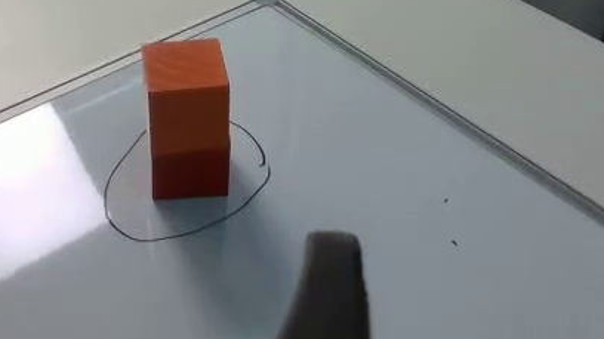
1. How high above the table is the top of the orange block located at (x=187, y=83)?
10.8 centimeters.
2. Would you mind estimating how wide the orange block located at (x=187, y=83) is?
4.8 centimeters.
